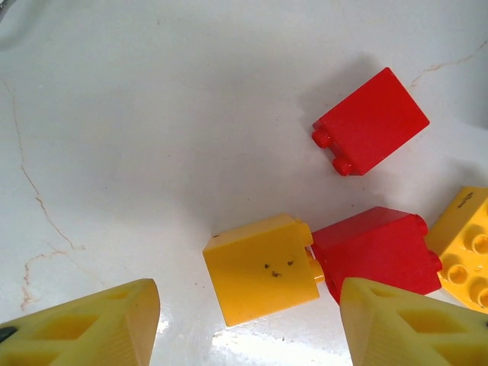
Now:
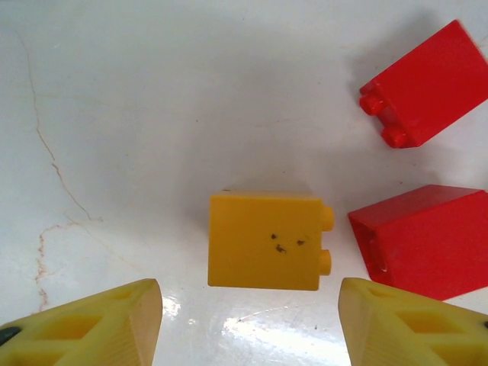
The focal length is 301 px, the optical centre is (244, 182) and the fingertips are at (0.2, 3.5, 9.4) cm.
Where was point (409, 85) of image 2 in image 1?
[352, 122]
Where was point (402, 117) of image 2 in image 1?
[348, 150]
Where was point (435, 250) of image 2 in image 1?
[376, 267]
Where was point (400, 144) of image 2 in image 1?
[348, 173]
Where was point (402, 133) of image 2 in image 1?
[349, 164]
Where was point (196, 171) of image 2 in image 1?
[170, 202]
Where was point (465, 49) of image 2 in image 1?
[397, 92]
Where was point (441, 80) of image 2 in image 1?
[378, 118]
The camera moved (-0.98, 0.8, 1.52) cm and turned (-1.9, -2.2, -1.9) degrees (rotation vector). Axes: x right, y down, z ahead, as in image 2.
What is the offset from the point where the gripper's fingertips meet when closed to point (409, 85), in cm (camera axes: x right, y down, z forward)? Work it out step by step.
In image 1: (352, 122)
Lens distortion: small
With the camera's turn undone = (352, 122) rotated by (1.9, 2.2, 1.9) degrees = (368, 114)
Parallax in x = 368 − 409 = -41 px
Pixels from centre = 368 − 244 = 124 px
Depth = (focal length × move right − pixels from centre × move ahead) ÷ parallax = (301 × (-0.98) − 124 × 1.52) ÷ (-41) = (-294.98 − 188.48) ÷ (-41) = -483.46 ÷ (-41) = 11.8 cm
Right of the camera ≈ 6.6 cm
Down from the camera ≈ -3.9 cm
From the fingertips = (right, down, depth) − fingertips = (6.6, -3.9, 11.8) − (0.2, 3.5, 9.4) = (6.4, -7.4, 2.4) cm
If I closed now, would that point be between the fingertips? no
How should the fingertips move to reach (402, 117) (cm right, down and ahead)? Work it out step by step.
In image 1: (348, 150)
Lens distortion: small
With the camera's turn undone = (348, 150) rotated by (1.9, 2.2, 1.9) degrees = (363, 143)
Parallax in x = 363 − 402 = -39 px
Pixels from centre = 363 − 244 = 119 px
Depth = (focal length × move right − pixels from centre × move ahead) ÷ parallax = (301 × (-0.98) − 119 × 1.52) ÷ (-39) = (-294.98 − 180.88) ÷ (-39) = -475.86 ÷ (-39) = 12.2 cm
Right of the camera = (x − centre x) × depth ÷ focal length = (402 − 244) × 12.2 ÷ 301 = 6.4 cm
Down from the camera = (y − centre y) × depth ÷ focal length = (117 − 182) × 12.2 ÷ 301 = -2.6 cm
From the fingertips = (right, down, depth) − fingertips = (6.4, -2.6, 12.2) − (0.2, 3.5, 9.4) = (6.2, -6.1, 2.8) cm
If I closed now, would that point be between the fingertips? no
